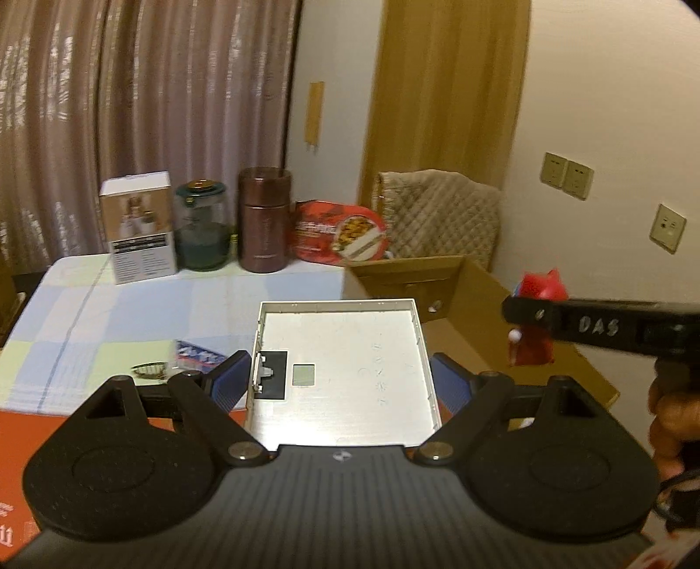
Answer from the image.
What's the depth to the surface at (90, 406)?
0.065 metres
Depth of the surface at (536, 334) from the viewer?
0.190 metres
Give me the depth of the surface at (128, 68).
0.935 metres
